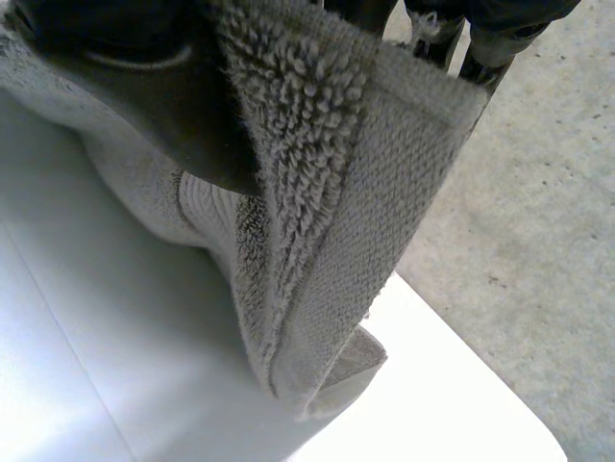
The spot at (578, 296) — depth?
[a] 136 centimetres [b] 54 centimetres [c] 86 centimetres
=> [b] 54 centimetres
Tell me the distance between the camera and the spot at (462, 215).
[a] 29 centimetres [b] 62 centimetres
=> [b] 62 centimetres
Distance between the spot at (518, 391) and the spot at (438, 307) please
[a] 46 centimetres [b] 10 centimetres [c] 17 centimetres [d] 28 centimetres
=> [c] 17 centimetres
